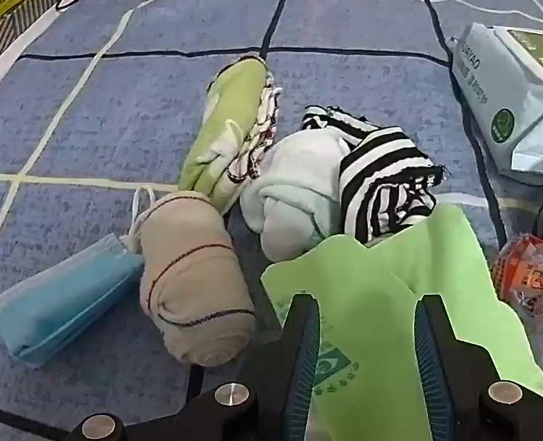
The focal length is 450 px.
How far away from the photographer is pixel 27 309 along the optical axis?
178mm

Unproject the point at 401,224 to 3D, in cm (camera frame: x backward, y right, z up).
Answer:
(-20.4, 6.1, -0.2)

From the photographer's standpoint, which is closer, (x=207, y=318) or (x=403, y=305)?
(x=403, y=305)

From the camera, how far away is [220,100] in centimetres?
25.6

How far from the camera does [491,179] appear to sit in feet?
0.87

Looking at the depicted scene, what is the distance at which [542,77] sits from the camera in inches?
8.82

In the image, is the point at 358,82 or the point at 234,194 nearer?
the point at 234,194

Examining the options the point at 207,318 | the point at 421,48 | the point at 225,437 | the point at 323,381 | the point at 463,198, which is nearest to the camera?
the point at 225,437

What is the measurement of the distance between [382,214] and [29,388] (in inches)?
7.98

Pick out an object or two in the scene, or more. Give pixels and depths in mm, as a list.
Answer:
- striped black-and-white cloth (384,177): 198 mm
- folded green bag (381,333): 157 mm
- green towel roll (229,130): 227 mm
- beige rolled sock (192,282): 187 mm
- white cloth (297,181): 217 mm

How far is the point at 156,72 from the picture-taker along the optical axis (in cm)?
35.9

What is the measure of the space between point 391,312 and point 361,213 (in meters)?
0.05

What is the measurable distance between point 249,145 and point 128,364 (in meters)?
0.13

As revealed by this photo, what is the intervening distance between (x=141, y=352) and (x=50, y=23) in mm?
419

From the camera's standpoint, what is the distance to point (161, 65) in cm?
36.5

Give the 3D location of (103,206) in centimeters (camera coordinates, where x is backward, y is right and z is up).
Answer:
(-27.0, -10.8, 0.7)

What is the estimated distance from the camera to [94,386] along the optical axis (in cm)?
19.9

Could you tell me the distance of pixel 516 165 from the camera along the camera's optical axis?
0.770 feet
